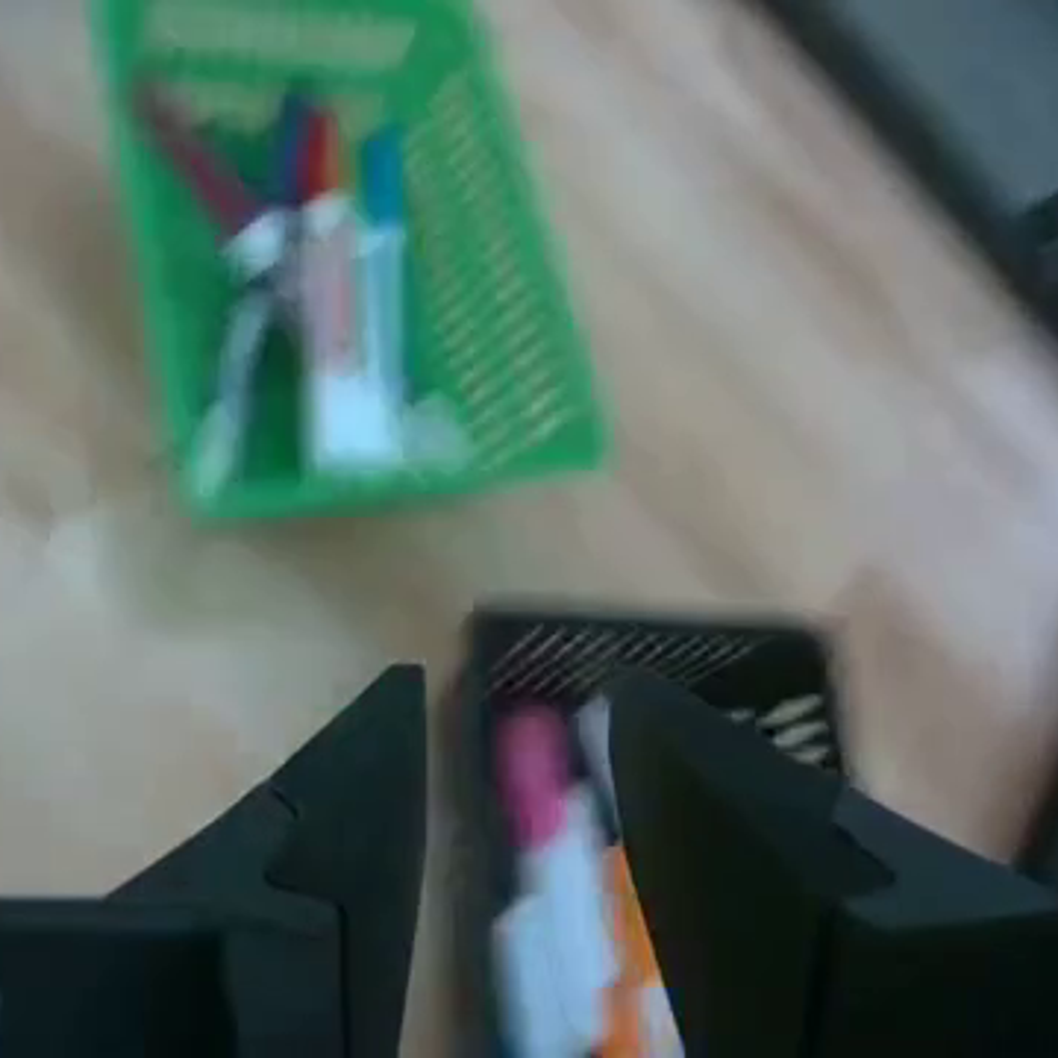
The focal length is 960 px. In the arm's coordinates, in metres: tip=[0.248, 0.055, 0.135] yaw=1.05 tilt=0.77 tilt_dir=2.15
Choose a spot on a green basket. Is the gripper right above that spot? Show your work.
Green basket: pixel (389, 57)
Where the gripper would land: (227, 775)
Error right in the picture ≈ 0.029 m
Error up in the picture ≈ 0.221 m
Picture right, in the arm's axes = (cos(yaw), sin(yaw)) = (cos(1.05), sin(1.05)) = (0.498, 0.867)
Picture up, in the arm's axes = (-sin(yaw), cos(yaw)) = (-0.867, 0.498)
Move = error right · picture right + error up · picture up = 0.029 · (0.498, 0.867) + 0.221 · (-0.867, 0.498) = (-0.177, 0.135) m
Target = tip + move = (0.248, 0.055) + (-0.177, 0.135) = (0.071, 0.190) m
Length of the move = √((-0.177)² + 0.135²) = 0.223 m
Lined up (within 0.02 m)? 0.223 ≥ 0.02, so no
